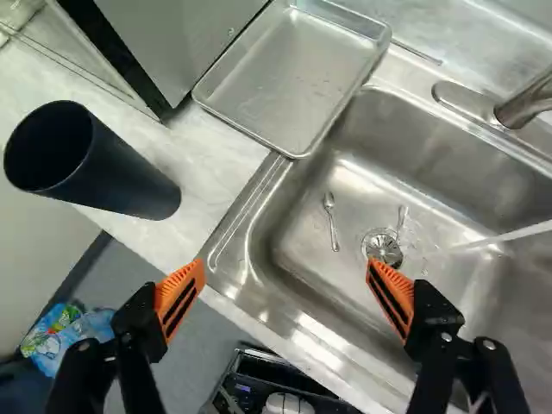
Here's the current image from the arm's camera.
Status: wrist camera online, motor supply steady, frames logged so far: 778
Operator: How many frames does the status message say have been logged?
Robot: 778 frames
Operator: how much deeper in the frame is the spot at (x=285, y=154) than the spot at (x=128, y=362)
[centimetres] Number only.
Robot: 22.2
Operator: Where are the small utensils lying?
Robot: They are lying in the bottom of the sink, near the drain.
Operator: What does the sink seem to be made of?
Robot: Stainless steel
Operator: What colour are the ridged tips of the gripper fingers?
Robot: The ridged gripper tips are orange.
